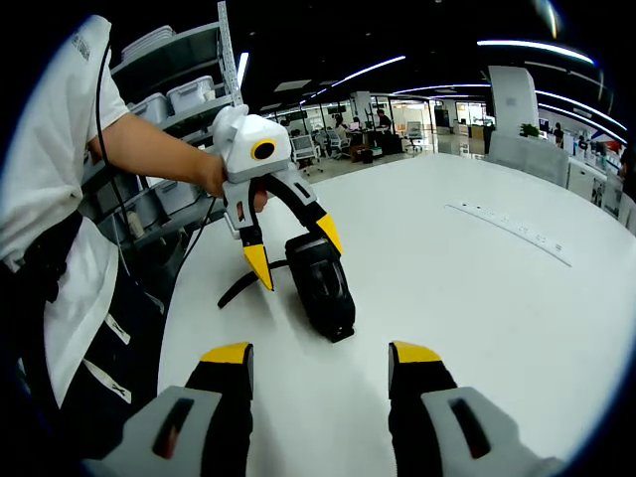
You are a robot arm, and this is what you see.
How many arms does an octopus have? Eight arms.
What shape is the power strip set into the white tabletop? It is a long, narrow rectangle.
Estimate depth: the spot at pixel <184, 325>. Roughly is fine. Say it as you would aloud. Two hundred thirty-six millimetres.
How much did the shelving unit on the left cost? The photo can't show that.
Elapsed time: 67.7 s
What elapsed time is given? 67.7 s
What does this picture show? A person uses a hand-held gripper with yellow tips on a dark object on a white table, with an open office behind.
